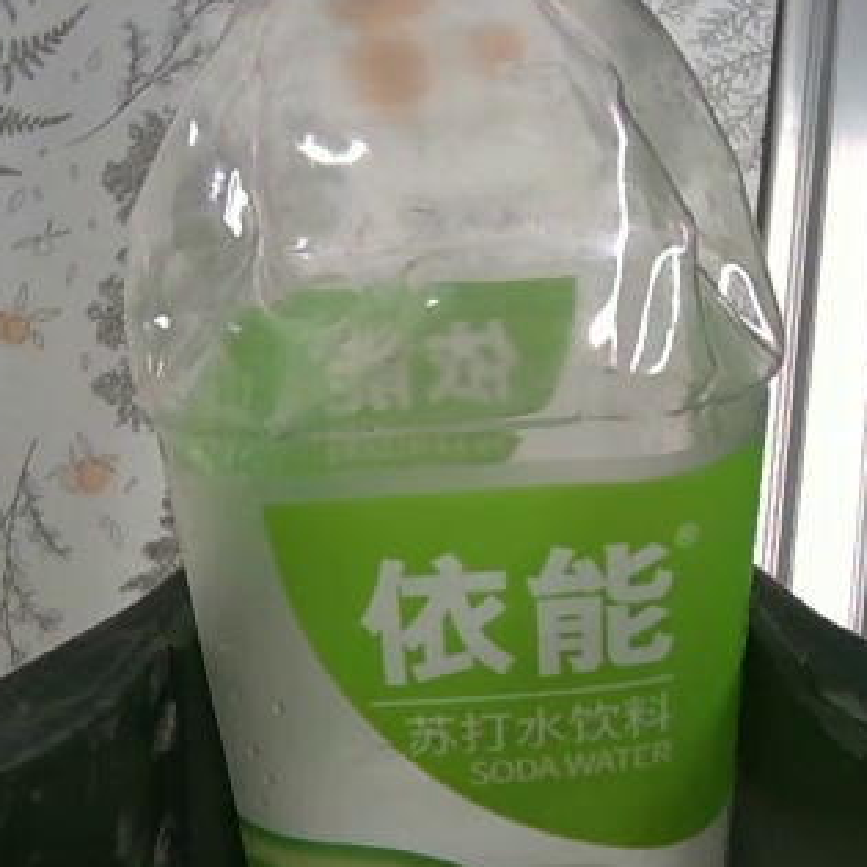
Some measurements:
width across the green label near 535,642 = 0.036 m
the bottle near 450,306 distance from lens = 0.082 m
